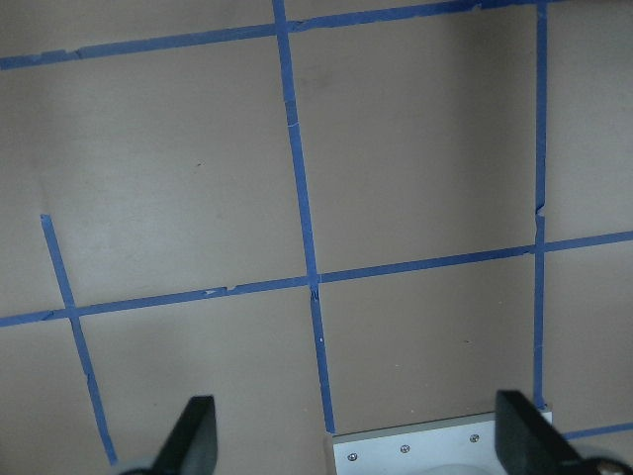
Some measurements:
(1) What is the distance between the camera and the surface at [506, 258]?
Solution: The camera is 18.7 in from the surface at [506, 258].
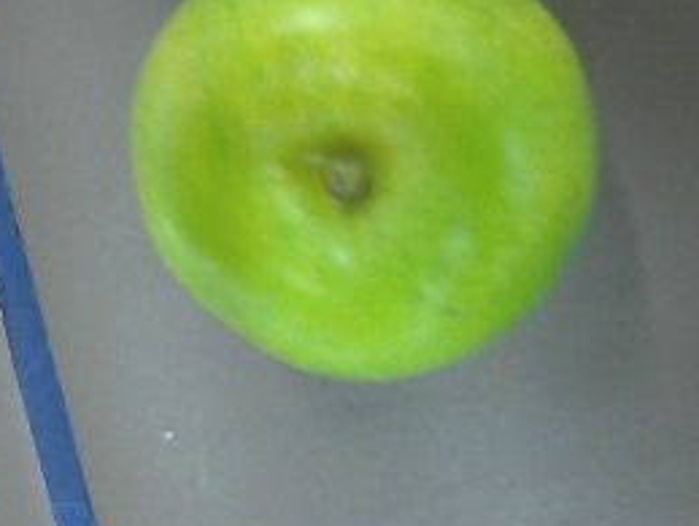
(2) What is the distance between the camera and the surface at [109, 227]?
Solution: The camera is 10.3 in from the surface at [109, 227].
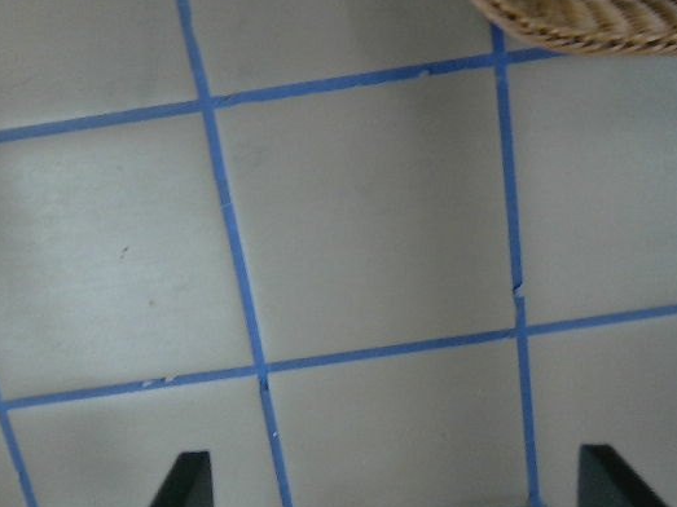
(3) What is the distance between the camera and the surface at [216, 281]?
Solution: The camera is 20.6 in from the surface at [216, 281].
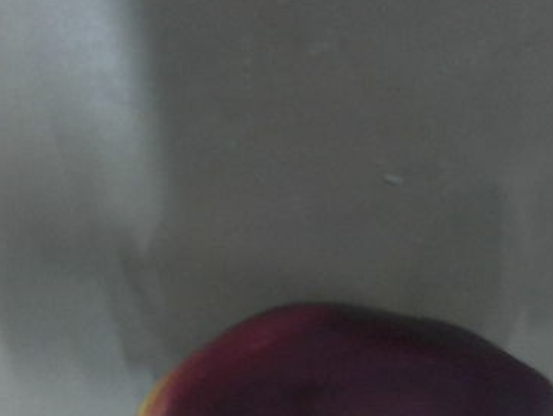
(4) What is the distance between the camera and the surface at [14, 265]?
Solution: The camera is 5.5 in from the surface at [14, 265].
